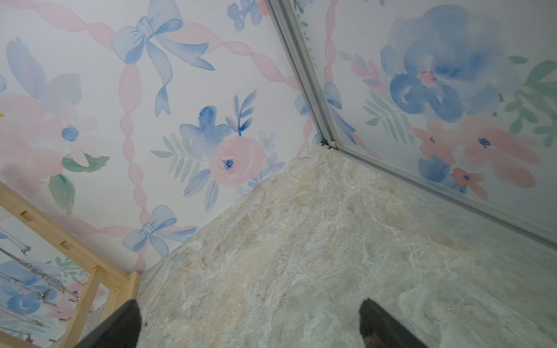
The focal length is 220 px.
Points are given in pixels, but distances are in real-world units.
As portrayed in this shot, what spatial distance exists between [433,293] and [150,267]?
60.0cm

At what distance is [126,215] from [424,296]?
578 mm

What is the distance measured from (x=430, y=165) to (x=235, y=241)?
1.223ft

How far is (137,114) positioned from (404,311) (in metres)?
0.54

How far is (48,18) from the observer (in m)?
0.35

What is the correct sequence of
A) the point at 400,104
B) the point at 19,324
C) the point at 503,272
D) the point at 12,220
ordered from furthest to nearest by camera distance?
the point at 19,324 → the point at 12,220 → the point at 400,104 → the point at 503,272

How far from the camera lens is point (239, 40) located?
476 mm

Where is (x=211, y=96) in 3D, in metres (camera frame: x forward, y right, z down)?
(0.491, -0.153, -0.160)

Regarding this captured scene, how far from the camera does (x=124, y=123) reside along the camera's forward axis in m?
0.44

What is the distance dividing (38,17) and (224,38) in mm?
313

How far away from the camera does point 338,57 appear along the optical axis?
421mm

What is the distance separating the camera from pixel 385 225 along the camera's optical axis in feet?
1.17

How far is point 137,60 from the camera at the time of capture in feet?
1.37

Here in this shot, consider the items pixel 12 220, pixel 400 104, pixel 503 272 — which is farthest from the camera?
pixel 12 220

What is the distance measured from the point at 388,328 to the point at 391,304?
0.781 ft

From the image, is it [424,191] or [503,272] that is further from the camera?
[424,191]

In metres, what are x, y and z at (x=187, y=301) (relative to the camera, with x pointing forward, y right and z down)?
(0.407, -0.178, 0.229)

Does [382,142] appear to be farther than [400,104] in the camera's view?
Yes

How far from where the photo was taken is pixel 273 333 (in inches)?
11.86

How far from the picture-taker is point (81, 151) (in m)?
0.42

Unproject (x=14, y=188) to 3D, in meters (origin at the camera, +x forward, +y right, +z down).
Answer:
(0.393, -0.535, 0.027)

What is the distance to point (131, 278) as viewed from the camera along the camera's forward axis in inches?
20.49
